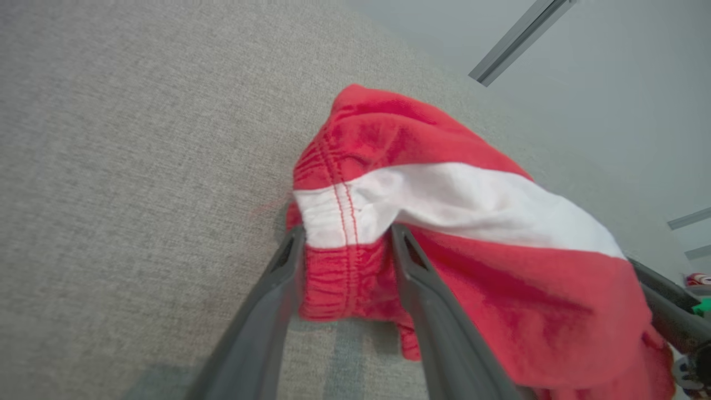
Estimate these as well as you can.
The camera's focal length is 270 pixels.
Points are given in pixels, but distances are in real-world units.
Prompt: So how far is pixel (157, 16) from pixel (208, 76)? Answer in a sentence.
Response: It's about 0.055 m.

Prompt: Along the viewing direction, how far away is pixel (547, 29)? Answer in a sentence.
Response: Its depth is about 0.530 m.

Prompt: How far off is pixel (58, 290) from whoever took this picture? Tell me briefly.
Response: Around 0.088 m.

